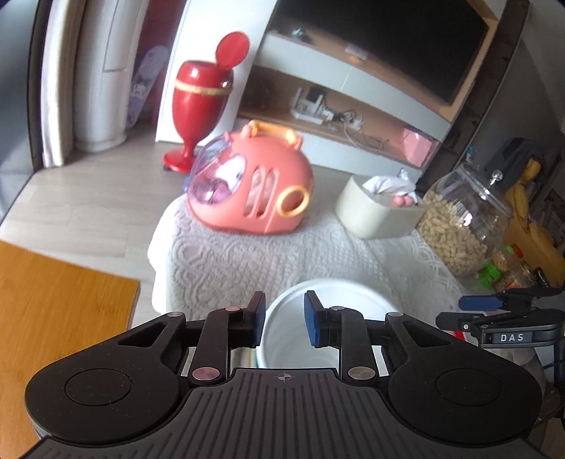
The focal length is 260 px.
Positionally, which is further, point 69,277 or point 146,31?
point 146,31

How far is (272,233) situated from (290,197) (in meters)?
0.08

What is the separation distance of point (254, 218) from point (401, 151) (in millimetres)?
2133

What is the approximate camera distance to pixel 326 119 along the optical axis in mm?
1863

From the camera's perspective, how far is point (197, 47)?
103.0 centimetres

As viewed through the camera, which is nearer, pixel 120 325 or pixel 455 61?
pixel 120 325

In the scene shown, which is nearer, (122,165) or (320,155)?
(122,165)

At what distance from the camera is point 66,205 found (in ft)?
2.63

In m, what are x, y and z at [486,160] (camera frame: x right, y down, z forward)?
(2.169, -0.779, 2.135)

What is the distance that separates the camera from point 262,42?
3.751 feet

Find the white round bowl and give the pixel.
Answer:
(288, 329)

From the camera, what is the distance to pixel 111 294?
18.1 cm

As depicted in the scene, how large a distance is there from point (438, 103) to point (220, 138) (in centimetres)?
221.7

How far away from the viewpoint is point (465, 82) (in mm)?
1593

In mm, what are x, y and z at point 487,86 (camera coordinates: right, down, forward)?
(1916, -1381, 1634)

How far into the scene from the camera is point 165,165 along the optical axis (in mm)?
1185

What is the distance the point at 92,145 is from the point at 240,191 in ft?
4.17

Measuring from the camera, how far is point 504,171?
1.19 m
